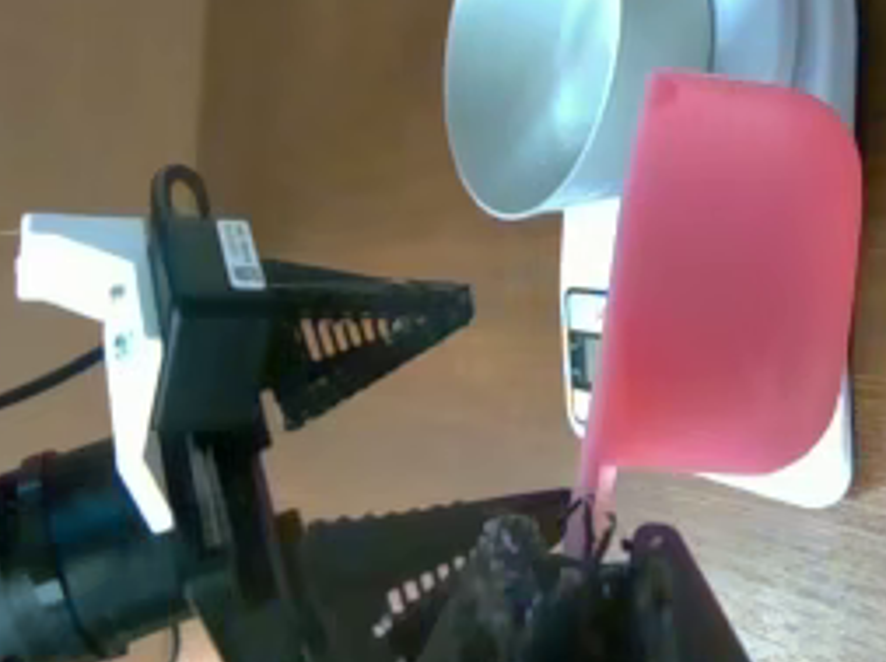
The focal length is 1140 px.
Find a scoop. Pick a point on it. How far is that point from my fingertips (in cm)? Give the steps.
Where the fingertips would meet: pixel (604, 581), depth ~ 9.5 cm
Scoop: pixel (744, 183), depth ~ 11.1 cm
Ahead = object depth - fingertip depth = 11.1 - 9.5 = 1.6 cm
Right of the fingertips ~ 1.3 cm
Down from the fingertips ~ -3.3 cm
Distance = sqrt(ahead**2 + right**2 + down**2) = sqrt(1.6**2 + 1.3**2 + (-3.3)**2) = 3.9 cm
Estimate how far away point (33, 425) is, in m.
1.017
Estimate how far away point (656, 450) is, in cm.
10.6
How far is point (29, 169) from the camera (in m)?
1.050
